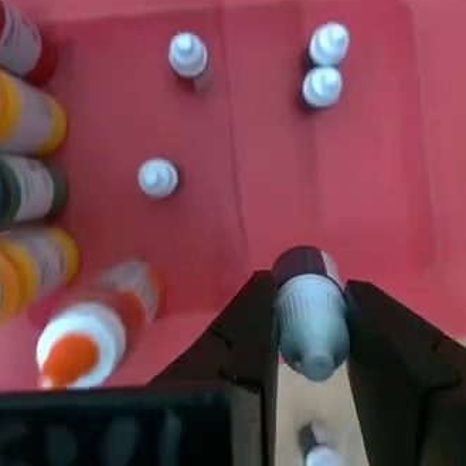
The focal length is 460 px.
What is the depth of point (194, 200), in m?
0.250
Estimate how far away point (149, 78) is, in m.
0.243
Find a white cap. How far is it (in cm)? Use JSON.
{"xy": [159, 176], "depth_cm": 20.5}
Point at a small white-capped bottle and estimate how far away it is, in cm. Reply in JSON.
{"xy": [306, 276], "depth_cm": 10.1}
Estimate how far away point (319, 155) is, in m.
0.256
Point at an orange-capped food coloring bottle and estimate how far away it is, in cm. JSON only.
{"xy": [89, 336], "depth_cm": 15.4}
